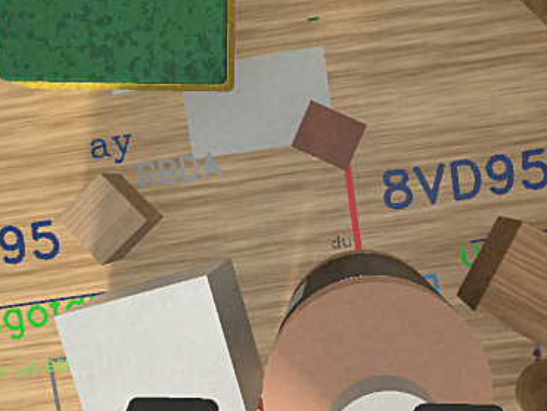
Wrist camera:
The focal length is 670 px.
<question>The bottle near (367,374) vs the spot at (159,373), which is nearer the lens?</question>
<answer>The bottle near (367,374)</answer>
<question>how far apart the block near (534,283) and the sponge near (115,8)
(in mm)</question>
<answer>191 millimeters</answer>
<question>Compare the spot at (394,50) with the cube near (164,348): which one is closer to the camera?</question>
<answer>The cube near (164,348)</answer>
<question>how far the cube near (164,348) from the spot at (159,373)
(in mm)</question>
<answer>9 millimeters</answer>
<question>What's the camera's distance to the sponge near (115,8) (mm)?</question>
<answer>268 millimeters</answer>
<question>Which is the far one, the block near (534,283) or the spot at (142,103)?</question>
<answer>The spot at (142,103)</answer>
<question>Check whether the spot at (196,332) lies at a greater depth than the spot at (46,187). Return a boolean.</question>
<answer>False</answer>
